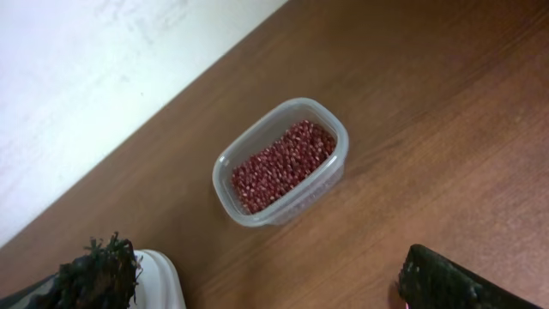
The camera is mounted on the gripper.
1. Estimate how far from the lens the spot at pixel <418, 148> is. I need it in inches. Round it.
The depth is 13 inches.
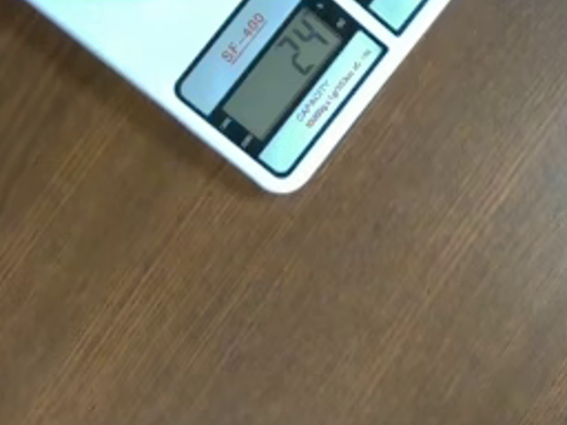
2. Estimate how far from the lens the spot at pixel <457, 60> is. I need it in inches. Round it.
The depth is 12 inches.
